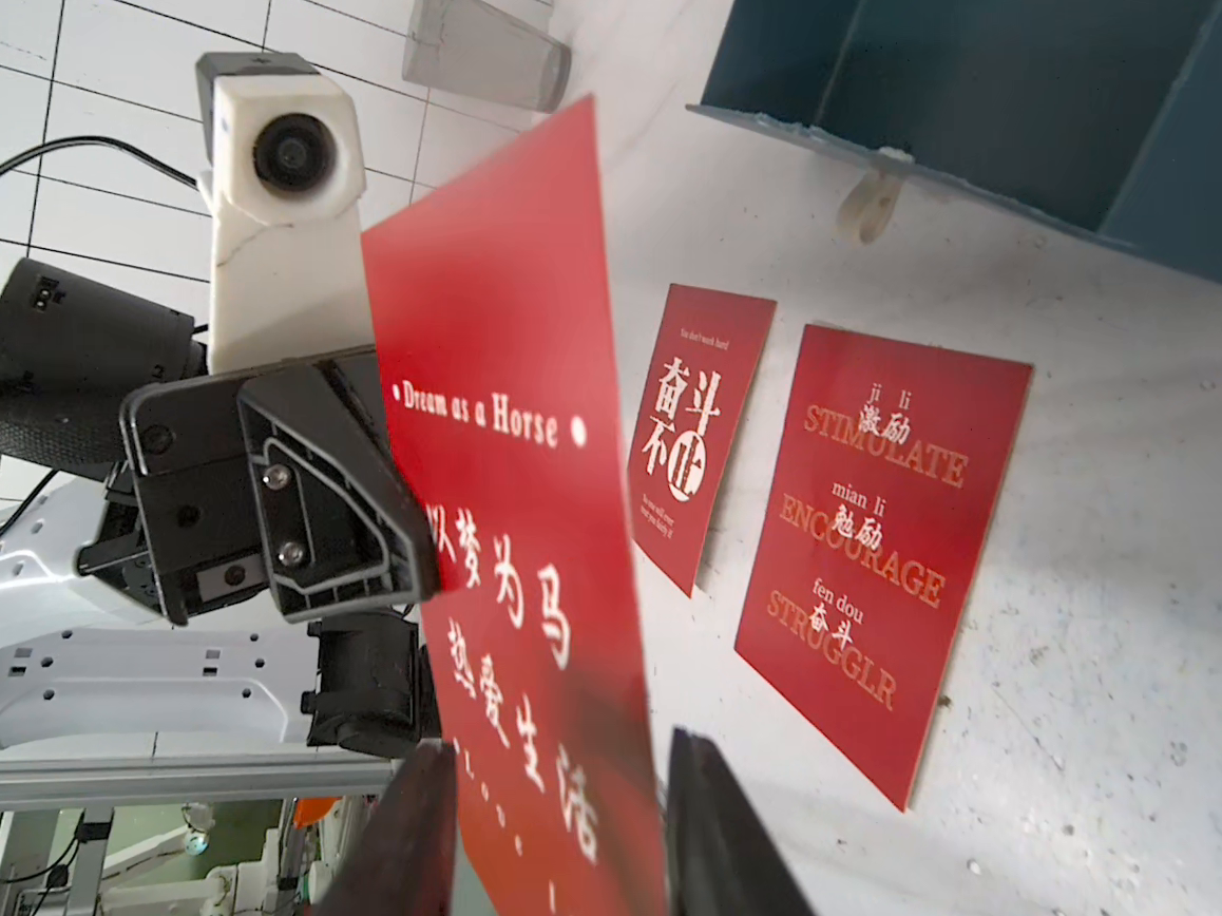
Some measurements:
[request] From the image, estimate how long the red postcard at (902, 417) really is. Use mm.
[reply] 140 millimeters.
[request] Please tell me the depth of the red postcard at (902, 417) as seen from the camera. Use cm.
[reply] 25.9 centimeters.
